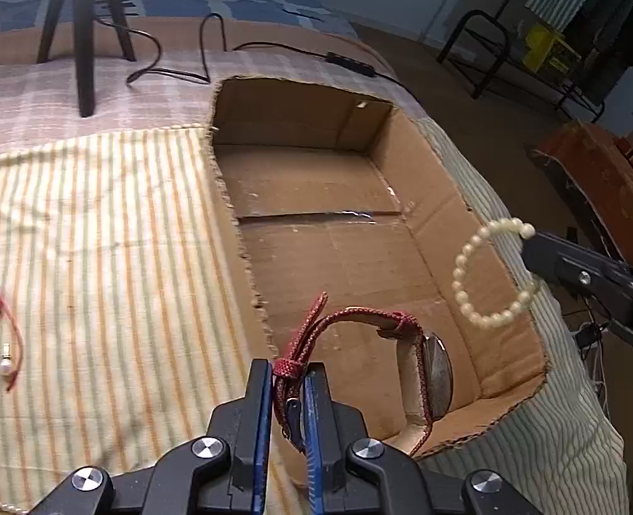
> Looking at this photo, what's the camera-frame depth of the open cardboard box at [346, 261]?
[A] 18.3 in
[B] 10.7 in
B
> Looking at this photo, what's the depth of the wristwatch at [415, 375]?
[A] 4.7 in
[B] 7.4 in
A
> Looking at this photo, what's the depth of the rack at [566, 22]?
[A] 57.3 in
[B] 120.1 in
A
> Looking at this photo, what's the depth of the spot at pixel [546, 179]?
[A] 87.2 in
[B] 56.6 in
B
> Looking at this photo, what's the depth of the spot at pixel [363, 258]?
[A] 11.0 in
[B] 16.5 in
A
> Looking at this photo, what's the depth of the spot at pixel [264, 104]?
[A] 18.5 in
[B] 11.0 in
B
